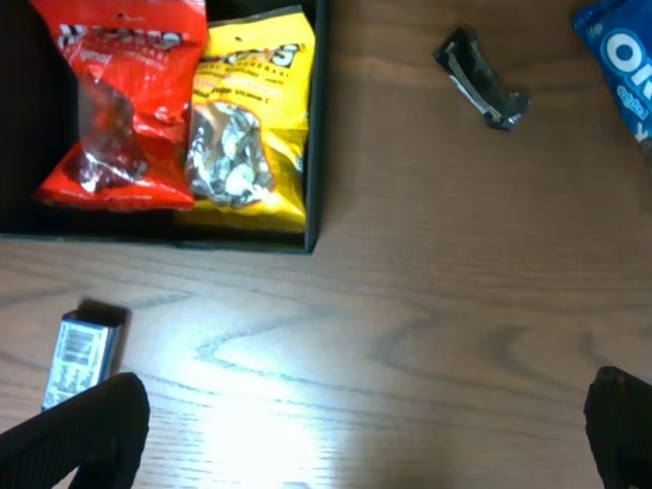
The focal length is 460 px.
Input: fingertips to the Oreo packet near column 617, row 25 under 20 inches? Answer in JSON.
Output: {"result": true}
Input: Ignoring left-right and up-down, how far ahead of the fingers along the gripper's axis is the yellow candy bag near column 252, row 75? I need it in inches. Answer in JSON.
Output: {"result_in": 9.3}
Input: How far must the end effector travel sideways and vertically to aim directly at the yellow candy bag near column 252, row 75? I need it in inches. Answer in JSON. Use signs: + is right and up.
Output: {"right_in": -2.8, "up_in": 1.7}
